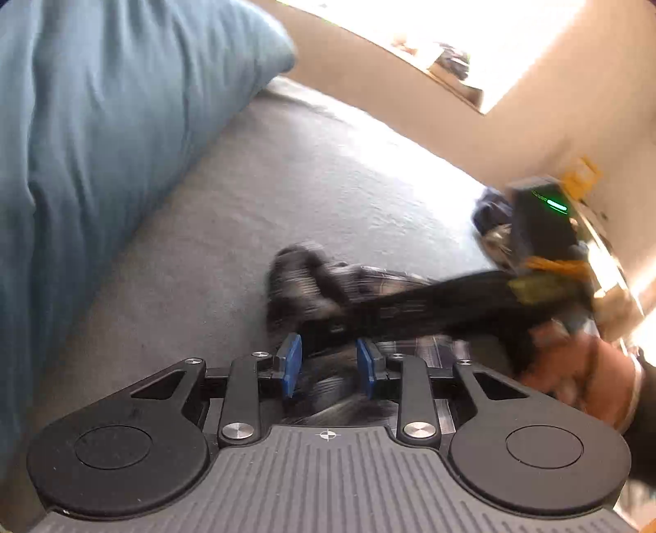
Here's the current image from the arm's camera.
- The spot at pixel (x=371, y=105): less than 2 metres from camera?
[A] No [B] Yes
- B
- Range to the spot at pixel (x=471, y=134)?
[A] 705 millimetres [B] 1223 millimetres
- B
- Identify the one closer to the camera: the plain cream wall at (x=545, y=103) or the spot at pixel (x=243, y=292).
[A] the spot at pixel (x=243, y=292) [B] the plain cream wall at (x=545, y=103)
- A
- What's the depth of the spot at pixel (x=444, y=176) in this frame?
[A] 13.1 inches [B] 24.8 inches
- B
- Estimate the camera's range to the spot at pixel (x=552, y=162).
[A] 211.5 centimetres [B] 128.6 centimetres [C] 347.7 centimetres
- B
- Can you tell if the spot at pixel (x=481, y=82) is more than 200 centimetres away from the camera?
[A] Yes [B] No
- B
